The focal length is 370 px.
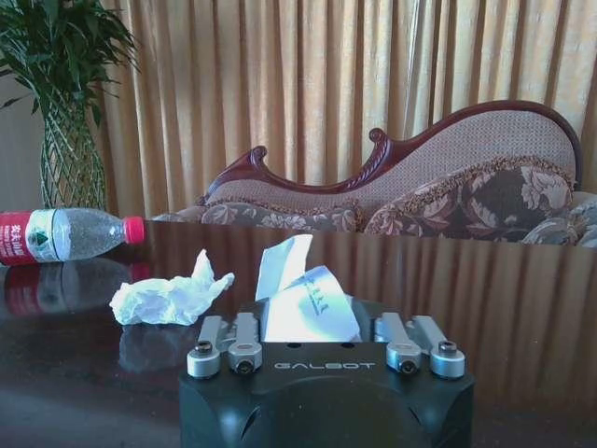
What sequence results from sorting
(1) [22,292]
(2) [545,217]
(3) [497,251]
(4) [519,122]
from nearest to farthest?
(1) [22,292]
(3) [497,251]
(2) [545,217]
(4) [519,122]

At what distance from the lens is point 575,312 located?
29.3 cm

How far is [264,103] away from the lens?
2228 millimetres

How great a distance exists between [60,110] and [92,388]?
6.629 feet

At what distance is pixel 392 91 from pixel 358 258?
1.851m

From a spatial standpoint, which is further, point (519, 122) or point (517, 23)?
point (517, 23)

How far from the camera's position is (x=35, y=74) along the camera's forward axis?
67.85 inches

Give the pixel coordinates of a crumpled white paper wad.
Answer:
(303,303)

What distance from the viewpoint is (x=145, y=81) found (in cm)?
238.8

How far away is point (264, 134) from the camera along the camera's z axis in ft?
7.455

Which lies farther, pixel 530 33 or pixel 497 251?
pixel 530 33

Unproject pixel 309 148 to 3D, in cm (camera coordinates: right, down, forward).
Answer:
(8.9, -46.9, 222.0)

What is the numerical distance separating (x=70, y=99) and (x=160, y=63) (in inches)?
28.06

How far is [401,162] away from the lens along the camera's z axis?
63.19 inches

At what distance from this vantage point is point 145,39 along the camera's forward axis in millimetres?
2311

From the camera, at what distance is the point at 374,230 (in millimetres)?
1391

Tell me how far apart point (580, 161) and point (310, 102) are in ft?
4.436

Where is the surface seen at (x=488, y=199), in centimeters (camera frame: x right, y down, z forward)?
(68.4, -9.5, 128.3)
